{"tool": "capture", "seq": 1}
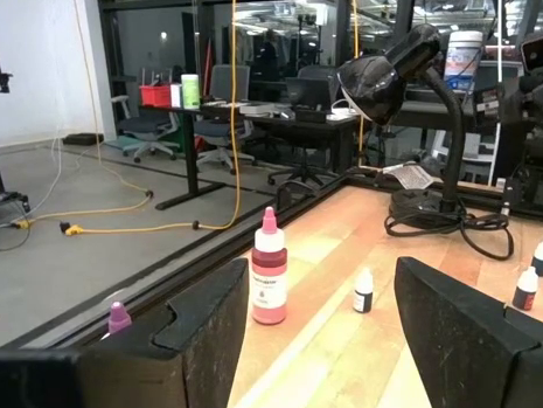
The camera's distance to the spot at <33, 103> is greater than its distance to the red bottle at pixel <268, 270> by 3.94 metres.
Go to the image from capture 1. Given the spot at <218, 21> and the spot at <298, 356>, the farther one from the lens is the spot at <218, 21>.
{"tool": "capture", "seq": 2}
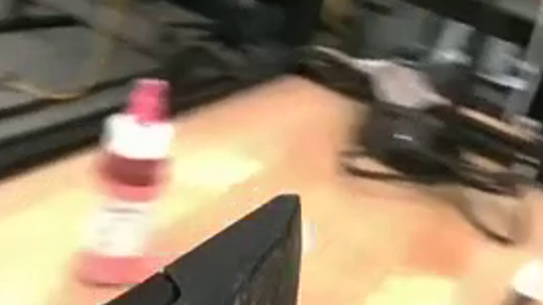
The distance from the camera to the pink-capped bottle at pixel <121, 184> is 0.36 metres.
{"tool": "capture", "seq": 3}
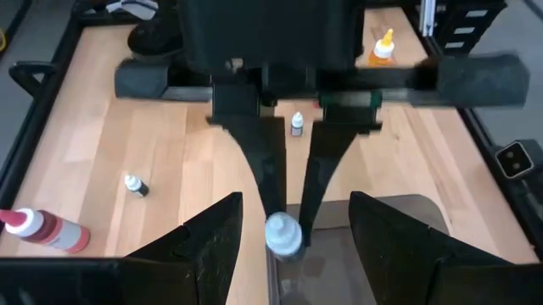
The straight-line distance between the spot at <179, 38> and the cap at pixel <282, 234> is 0.51 metres.
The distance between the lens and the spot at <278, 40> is 0.07 metres.
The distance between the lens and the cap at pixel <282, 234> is 0.12 metres.
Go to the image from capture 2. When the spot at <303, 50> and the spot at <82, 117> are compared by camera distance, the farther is the spot at <303, 50>.
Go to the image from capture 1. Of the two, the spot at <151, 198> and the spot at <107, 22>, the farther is the spot at <107, 22>.
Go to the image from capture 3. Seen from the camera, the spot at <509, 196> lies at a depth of 0.39 metres.
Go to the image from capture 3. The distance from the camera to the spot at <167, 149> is 0.44 metres.
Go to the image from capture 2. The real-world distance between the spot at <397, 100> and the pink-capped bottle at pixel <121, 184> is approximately 0.47 metres.
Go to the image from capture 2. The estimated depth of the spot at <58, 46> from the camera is 2.87 metres.
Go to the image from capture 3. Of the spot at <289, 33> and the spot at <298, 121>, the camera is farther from the spot at <298, 121>.
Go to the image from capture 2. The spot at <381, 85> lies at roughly 0.78 metres from the camera.
